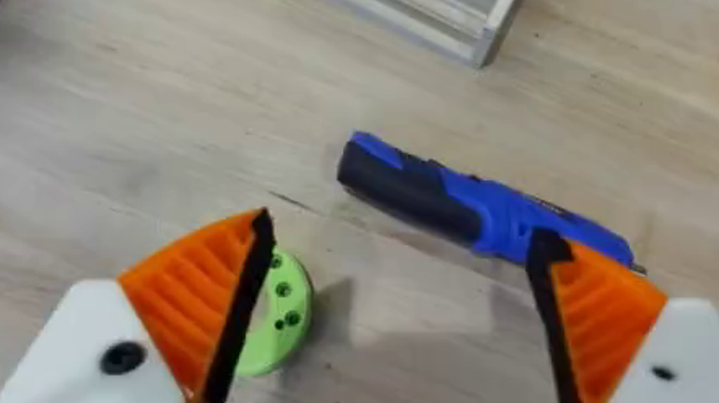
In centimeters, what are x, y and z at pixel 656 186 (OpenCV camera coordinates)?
(21.6, -1.1, 42.3)

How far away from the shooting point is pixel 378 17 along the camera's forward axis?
1.465 feet

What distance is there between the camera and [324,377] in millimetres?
382

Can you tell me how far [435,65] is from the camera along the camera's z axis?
0.45m

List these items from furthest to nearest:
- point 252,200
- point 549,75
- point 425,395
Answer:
point 549,75 → point 252,200 → point 425,395

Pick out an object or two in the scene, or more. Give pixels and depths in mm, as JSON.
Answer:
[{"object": "blue screwdriver", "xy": [488, 210], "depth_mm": 366}]

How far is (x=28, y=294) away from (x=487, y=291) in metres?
0.30

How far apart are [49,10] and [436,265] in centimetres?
33.8

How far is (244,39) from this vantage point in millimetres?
446

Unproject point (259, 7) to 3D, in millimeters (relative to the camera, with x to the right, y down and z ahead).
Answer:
(-75, -147, 454)

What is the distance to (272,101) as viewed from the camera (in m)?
0.43

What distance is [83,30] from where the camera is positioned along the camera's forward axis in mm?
445

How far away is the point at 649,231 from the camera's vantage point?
0.41 m

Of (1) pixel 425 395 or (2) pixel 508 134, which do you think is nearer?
(1) pixel 425 395

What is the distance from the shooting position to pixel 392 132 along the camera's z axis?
42.9 centimetres

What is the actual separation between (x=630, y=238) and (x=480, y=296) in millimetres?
117

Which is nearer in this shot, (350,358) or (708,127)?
(350,358)

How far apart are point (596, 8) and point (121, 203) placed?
1.258 feet
